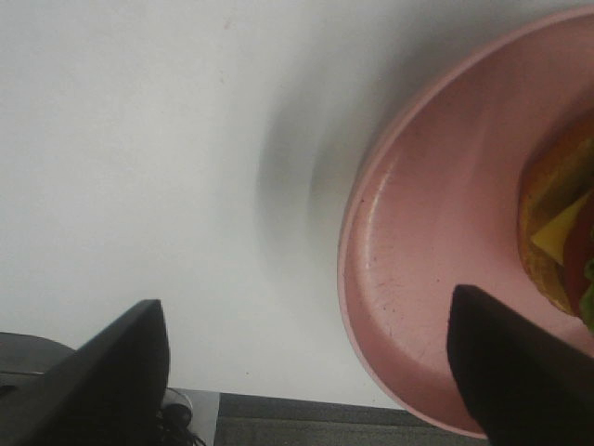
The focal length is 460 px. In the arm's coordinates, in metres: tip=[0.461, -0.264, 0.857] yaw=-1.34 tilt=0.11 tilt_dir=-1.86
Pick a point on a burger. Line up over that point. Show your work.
Burger: at (561, 232)
Where the gripper would land: (272, 187)
Gap right in the image ≈ 0.120 m
Gap up in the image ≈ -0.012 m
Image right, in the arm's axes = (cos(yaw), sin(yaw)) = (cos(-1.34), sin(-1.34)) = (0.229, -0.973)
Image up, in the arm's axes = (-sin(yaw), cos(yaw)) = (0.973, 0.229)
Move = gap right * image right + gap up * image up = 0.120 * (0.229, -0.973) + (-0.012) * (0.973, 0.229) = (0.016, -0.120) m
Goal = tip + move = (0.461, -0.264) + (0.016, -0.120) = (0.477, -0.384) m
Distance to move = sqrt(0.016^2 + (-0.120)^2) = 0.121 m
Lined up already (within 0.02 m)? 0.121 >= 0.02, so no
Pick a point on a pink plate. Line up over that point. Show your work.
Pink plate: at (419, 260)
Where the gripper would land: (272, 187)
Gap right in the image ≈ 0.071 m
Gap up in the image ≈ -0.038 m
Image right, in the arm's axes = (cos(yaw), sin(yaw)) = (cos(-1.34), sin(-1.34)) = (0.229, -0.973)
Image up, in the arm's axes = (-sin(yaw), cos(yaw)) = (0.973, 0.229)
Move = gap right * image right + gap up * image up = 0.071 * (0.229, -0.973) + (-0.038) * (0.973, 0.229) = (-0.021, -0.078) m
Goal = tip + move = (0.461, -0.264) + (-0.021, -0.078) = (0.440, -0.342) m
Distance to move = sqrt((-0.021)^2 + (-0.078)^2) = 0.081 m
Lined up already (within 0.02 m)? 0.081 >= 0.02, so no
